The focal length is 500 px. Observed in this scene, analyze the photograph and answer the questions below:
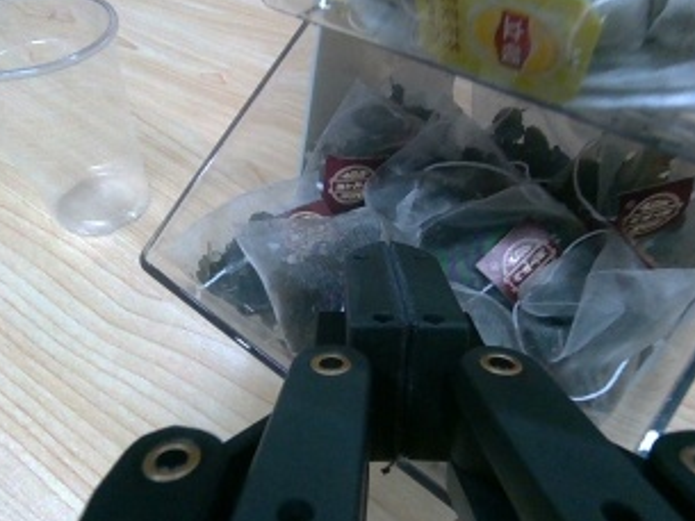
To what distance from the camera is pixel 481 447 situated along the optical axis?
0.065 metres

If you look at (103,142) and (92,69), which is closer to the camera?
(92,69)

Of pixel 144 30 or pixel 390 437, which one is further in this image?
pixel 144 30

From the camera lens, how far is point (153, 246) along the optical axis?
242mm

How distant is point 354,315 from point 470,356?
2.0 cm

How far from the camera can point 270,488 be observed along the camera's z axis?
0.051m

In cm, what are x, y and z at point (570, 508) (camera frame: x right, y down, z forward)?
(2.1, 2.4, 4.8)

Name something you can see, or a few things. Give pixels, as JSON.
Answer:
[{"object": "clear plastic cup", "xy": [42, 98]}]

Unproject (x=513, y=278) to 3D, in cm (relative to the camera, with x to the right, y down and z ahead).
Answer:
(4.4, 0.5, 13.1)

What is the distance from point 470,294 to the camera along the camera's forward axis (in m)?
0.136

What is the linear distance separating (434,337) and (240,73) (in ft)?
1.034

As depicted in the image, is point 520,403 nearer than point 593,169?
Yes

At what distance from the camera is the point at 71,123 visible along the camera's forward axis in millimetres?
194

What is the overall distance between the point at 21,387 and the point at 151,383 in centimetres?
5.1

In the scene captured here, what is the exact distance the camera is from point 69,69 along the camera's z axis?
0.579ft

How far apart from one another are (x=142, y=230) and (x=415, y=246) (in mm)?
171

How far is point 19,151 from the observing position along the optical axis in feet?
0.649

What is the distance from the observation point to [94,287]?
0.224m
